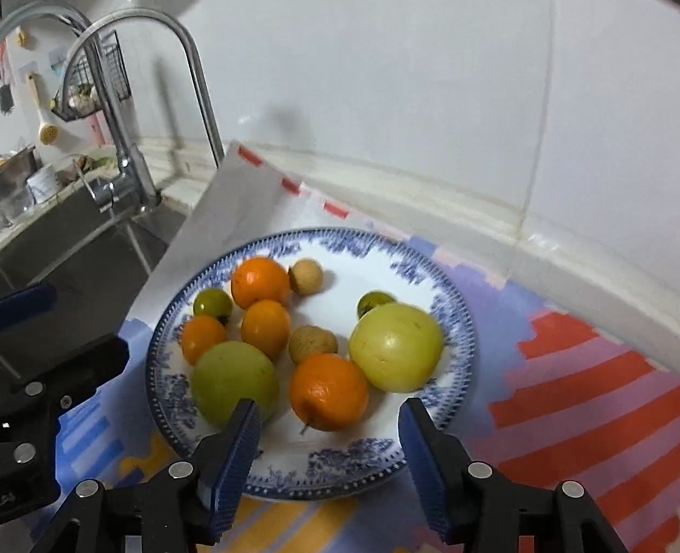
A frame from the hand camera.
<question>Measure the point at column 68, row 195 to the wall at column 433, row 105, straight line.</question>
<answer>87.3 centimeters.</answer>
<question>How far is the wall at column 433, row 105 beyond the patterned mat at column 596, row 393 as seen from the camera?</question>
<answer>4.9 centimeters.</answer>
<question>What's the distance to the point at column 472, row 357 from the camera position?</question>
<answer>18.3 centimeters.</answer>
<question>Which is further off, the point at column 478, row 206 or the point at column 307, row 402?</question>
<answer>The point at column 478, row 206.</answer>
